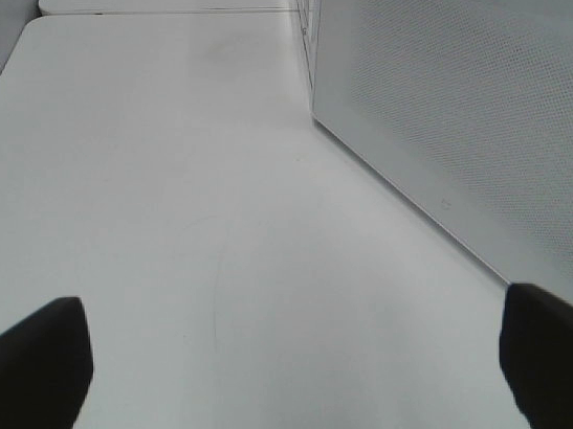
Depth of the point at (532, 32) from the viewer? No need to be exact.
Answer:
about 30 cm
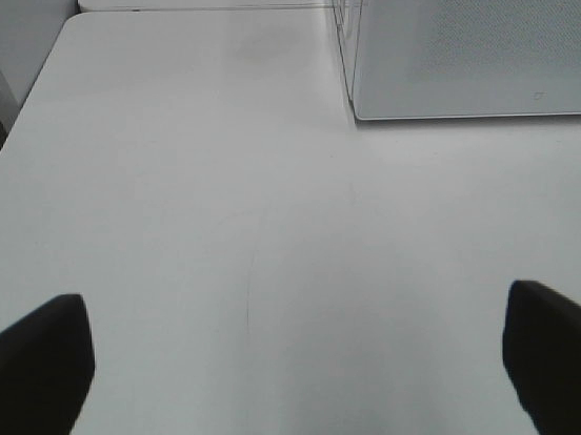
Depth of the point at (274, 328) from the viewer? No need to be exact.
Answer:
about 39 cm
